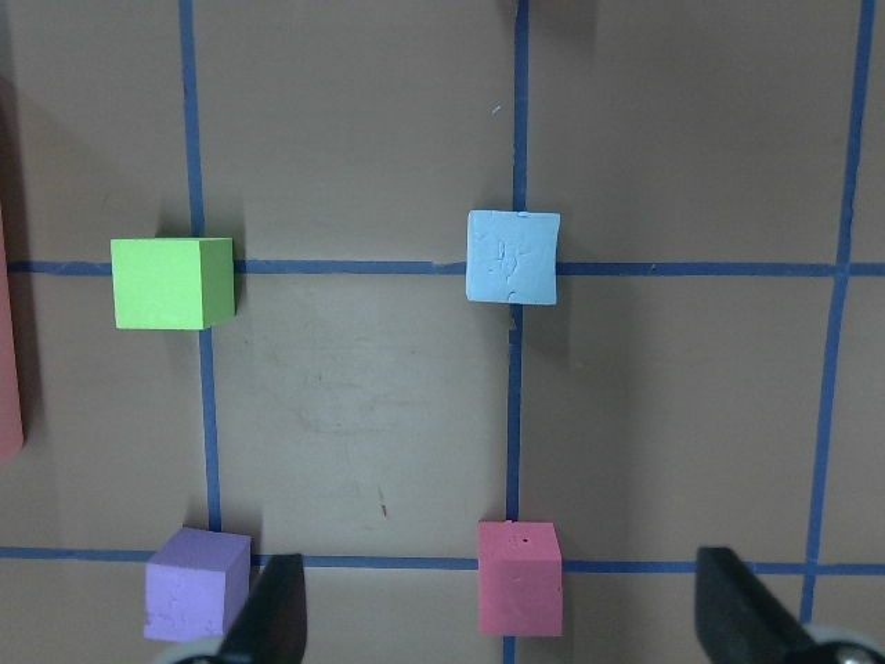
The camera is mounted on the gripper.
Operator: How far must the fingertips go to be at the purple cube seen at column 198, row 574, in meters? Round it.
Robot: 0.38 meters
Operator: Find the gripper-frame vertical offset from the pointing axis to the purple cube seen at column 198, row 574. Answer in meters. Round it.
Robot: Down: 0.15 meters
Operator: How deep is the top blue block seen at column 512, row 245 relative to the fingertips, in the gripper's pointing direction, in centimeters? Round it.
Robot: 27 centimeters
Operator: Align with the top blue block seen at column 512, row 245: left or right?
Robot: Right
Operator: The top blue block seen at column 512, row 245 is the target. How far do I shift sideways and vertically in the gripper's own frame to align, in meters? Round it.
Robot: Right: 0.03 meters, up: 0.09 meters
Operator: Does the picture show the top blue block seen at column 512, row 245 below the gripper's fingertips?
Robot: No
